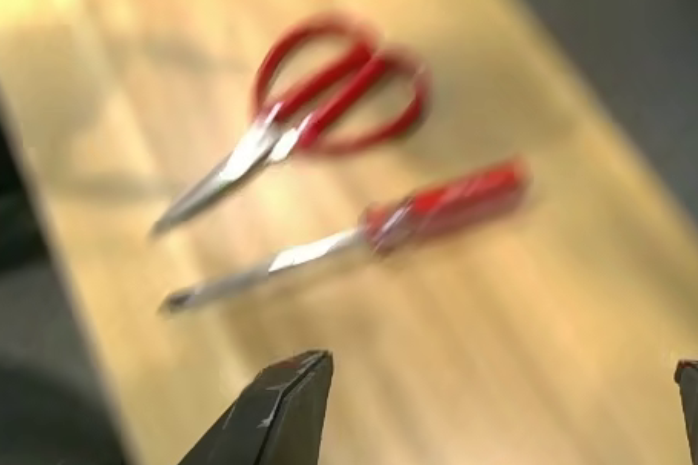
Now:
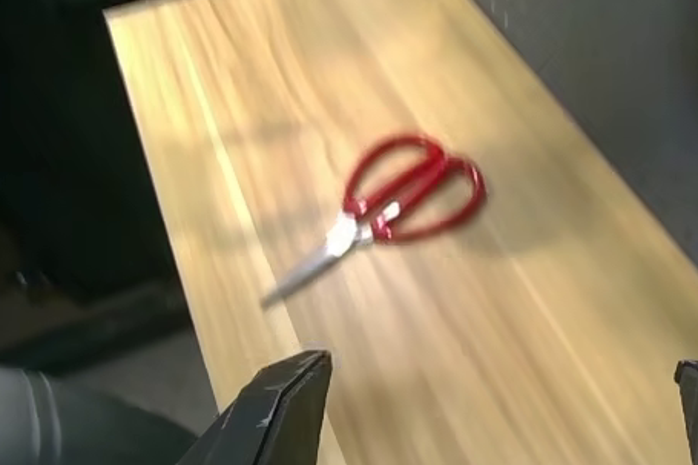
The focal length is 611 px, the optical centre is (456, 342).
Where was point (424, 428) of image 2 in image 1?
[363, 381]
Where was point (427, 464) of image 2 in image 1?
[369, 423]
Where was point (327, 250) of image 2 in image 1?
[234, 167]
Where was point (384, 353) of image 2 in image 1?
[311, 289]
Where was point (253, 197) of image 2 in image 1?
[136, 88]
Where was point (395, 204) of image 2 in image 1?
[318, 110]
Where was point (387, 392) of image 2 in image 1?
[317, 337]
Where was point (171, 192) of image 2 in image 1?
[20, 76]
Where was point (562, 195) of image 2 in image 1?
[518, 102]
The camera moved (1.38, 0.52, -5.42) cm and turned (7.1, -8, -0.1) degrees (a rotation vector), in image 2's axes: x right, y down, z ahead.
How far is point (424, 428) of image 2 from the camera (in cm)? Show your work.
Same point in image 1: (363, 381)
Lens distortion: small
Corrected for the turn = (363, 381) rotated by (-7.1, 8, 0.1) degrees = (448, 457)
Parallax in y = 457 - 428 = 29 px
Pixels from centre = 457 - 342 = 115 px
Depth = (focal length * move down - pixels from centre * move ahead) / parallax = (611 * 0.52 - 115 * (-5.42)) / 29 = (317.72 - (-623.3)) / 29 = 941.02 / 29 = 32.4 cm
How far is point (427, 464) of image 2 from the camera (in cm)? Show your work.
Same point in image 1: (369, 423)
Lens distortion: small
Corrected for the turn = (369, 423) rotated by (-7.1, 8, 0.1) degrees = (454, 501)
Parallax in y = 501 - 464 = 37 px
Pixels from centre = 501 - 342 = 159 px
Depth = (focal length * move down - pixels from centre * move ahead) / parallax = (611 * 0.52 - 159 * (-5.42)) / 37 = (317.72 - (-861.78)) / 37 = 1179.5 / 37 = 31.9 cm
